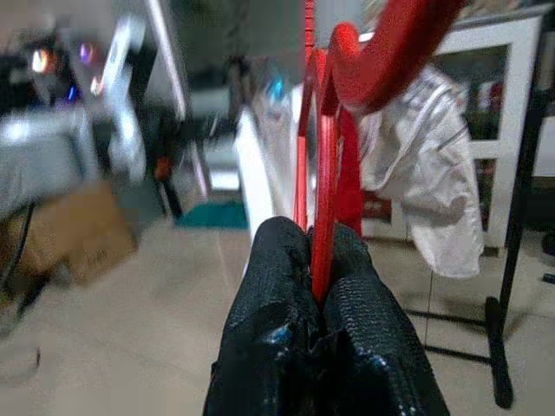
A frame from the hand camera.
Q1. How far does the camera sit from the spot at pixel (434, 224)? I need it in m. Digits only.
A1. 0.843

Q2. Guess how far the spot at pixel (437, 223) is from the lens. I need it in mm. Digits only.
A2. 836

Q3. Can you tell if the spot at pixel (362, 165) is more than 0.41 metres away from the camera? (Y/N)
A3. Y

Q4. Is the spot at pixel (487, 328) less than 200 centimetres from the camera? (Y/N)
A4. Y

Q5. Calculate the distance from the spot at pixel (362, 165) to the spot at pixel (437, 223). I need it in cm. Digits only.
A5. 22.7

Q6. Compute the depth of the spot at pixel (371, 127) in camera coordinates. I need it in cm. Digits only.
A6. 80.5

